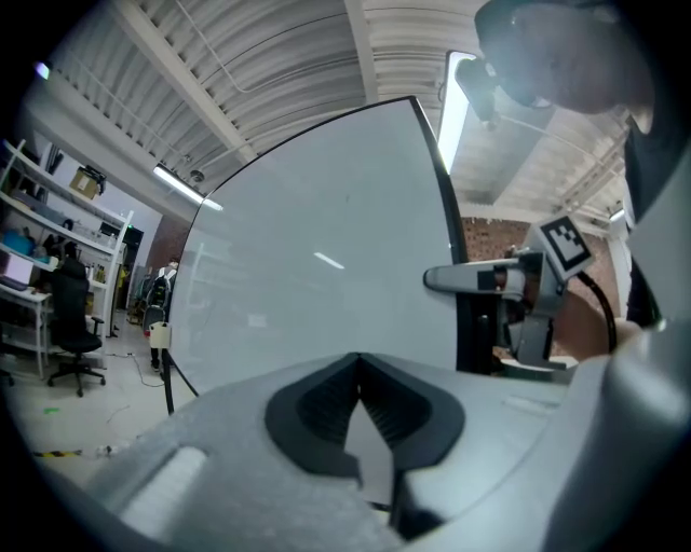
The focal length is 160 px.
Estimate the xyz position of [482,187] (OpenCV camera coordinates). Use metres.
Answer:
(1.671, -1.089, 1.554)

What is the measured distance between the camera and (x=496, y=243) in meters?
1.44

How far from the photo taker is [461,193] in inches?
68.78

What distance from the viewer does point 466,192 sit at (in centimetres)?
170.8

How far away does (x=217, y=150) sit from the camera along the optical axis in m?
1.24

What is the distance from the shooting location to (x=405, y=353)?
0.18 metres

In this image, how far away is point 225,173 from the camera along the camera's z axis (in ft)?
5.12

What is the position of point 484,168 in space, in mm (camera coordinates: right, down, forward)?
(1500, -1165, 1297)

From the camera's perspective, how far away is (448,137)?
85.1 centimetres

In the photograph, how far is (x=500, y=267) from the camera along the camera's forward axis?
0.13m

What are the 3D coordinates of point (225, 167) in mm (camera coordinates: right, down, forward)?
(-1491, -1288, 1480)

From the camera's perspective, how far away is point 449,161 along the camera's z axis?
3.423 feet
